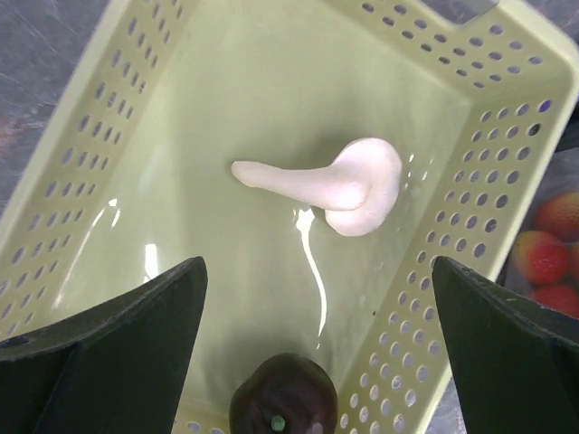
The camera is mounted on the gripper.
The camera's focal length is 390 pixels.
Input: Tell me the distance between the camera and the spot at pixel (429, 278). Roughly is fine.
Output: approximately 23 cm
Input: What's the distance from my viewpoint to the spot at pixel (108, 174)? Roughly is fine.
Output: approximately 23 cm
Input: In this photo, does the spot at pixel (259, 370) lie less than 56 cm from the point the shot was taken from?
Output: yes
Input: Give me the range from the camera to the spot at pixel (360, 386). Roughly is fine.
Output: approximately 25 cm
